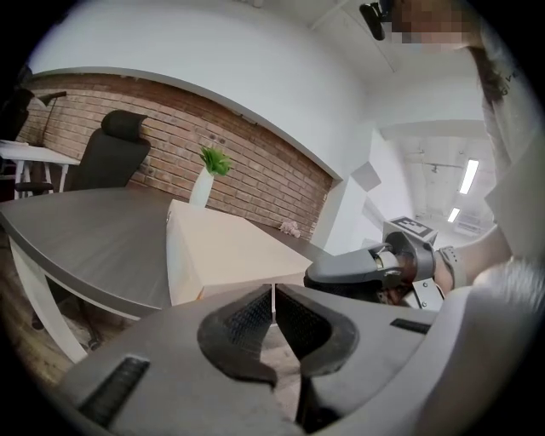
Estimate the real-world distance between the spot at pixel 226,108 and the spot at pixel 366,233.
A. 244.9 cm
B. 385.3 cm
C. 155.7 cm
A
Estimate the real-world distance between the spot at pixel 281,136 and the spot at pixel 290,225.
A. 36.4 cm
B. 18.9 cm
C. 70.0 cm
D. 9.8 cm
C
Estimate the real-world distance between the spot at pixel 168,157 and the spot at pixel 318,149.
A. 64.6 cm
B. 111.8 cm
B
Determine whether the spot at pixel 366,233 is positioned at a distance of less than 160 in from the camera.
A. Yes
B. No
A
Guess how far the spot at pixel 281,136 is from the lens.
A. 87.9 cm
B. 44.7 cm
A
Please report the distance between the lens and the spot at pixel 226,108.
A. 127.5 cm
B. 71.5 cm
B
